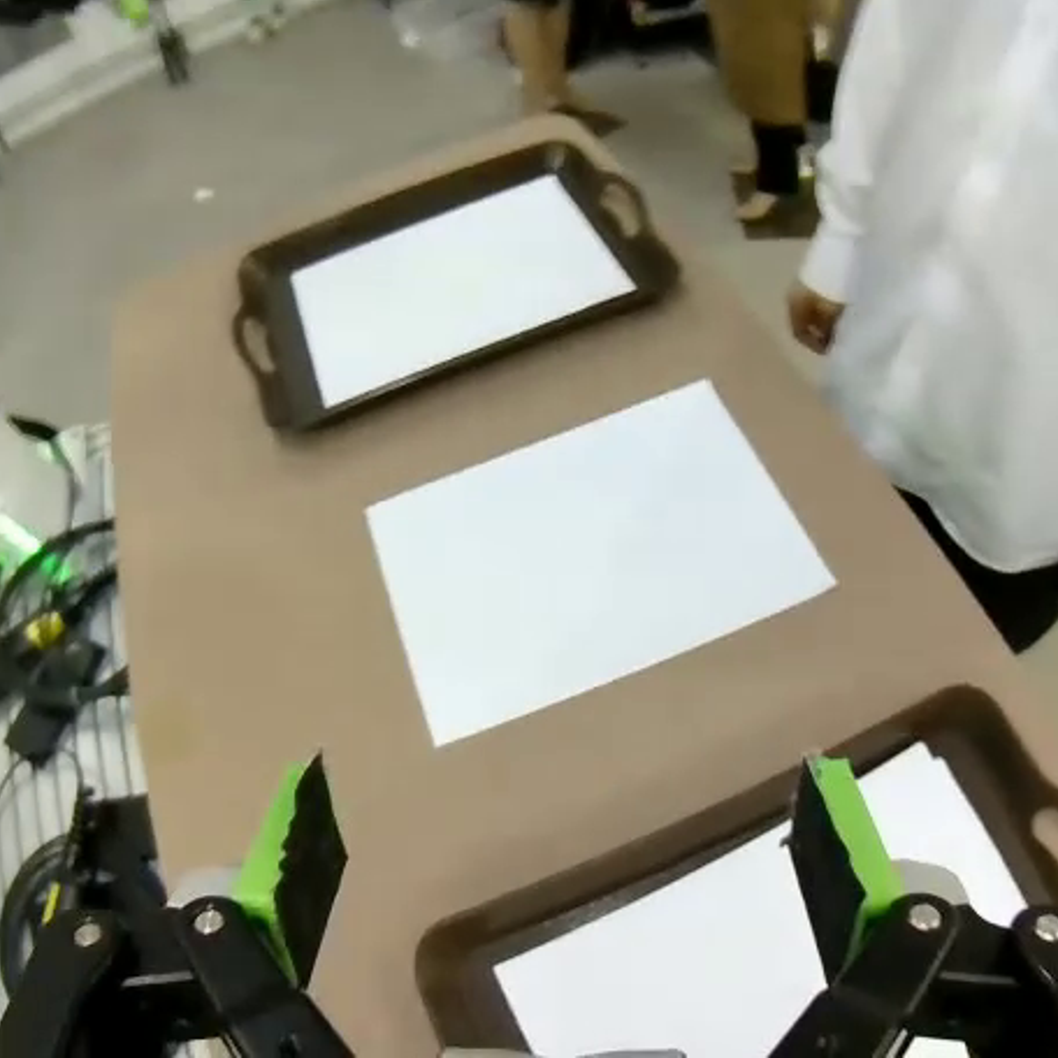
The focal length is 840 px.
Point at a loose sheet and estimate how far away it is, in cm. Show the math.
Location: (599, 555)
Endpoints: (396, 629), (776, 485)
Apparent size = sqrt((776 - 396)**2 + (629 - 485)**2) = 406 px
Real size ~ 29.8 cm
Depth = focal length * real size / apparent size = 840 * 29.8 / 406 = 61.7 cm
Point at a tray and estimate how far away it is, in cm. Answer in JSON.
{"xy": [578, 906], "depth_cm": 46.5}
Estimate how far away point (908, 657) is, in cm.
52.8
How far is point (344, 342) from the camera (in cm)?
75.1
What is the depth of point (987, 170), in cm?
46.7
